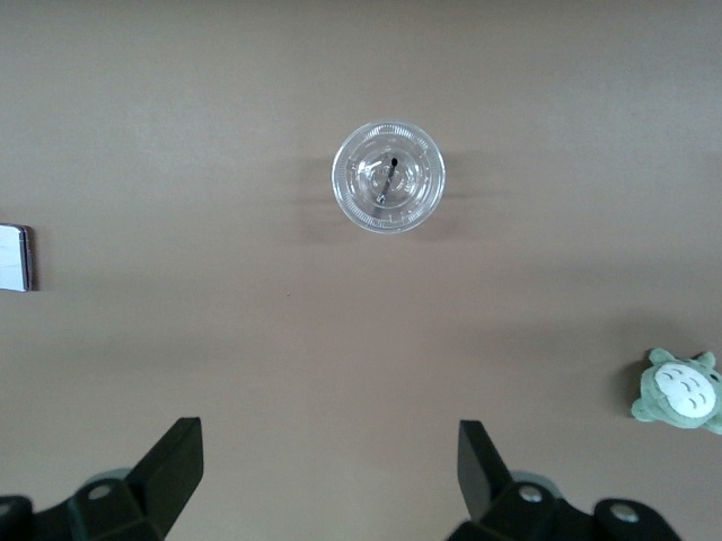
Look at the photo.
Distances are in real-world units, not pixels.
1. Pixel <258, 312> and pixel <112, 285>: distance?
19.9 centimeters
2. Looking at this photo, what's the depth of pixel <112, 285>?
57.1 centimeters
3. quick check: pixel <528, 263> or pixel <503, 519> closer to cam?
pixel <503, 519>
4. What's the distance from my viewpoint to pixel <258, 312>?
56.4 centimeters
5. camera to pixel <95, 170> distance pls
54.2 centimeters
